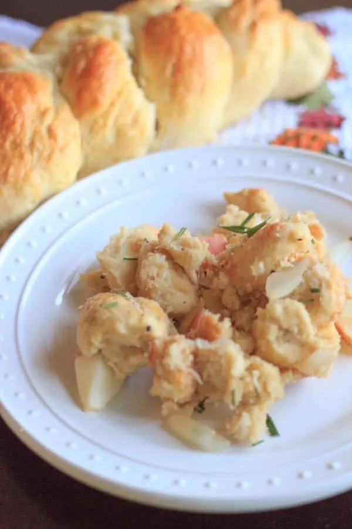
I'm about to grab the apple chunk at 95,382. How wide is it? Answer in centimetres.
2.1 centimetres.
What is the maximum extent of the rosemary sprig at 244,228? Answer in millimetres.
24 millimetres.
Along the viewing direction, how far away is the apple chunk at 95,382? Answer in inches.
16.3 inches.
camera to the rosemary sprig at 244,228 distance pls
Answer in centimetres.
45.9 centimetres.
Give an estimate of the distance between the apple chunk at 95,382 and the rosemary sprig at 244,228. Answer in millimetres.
111 millimetres.
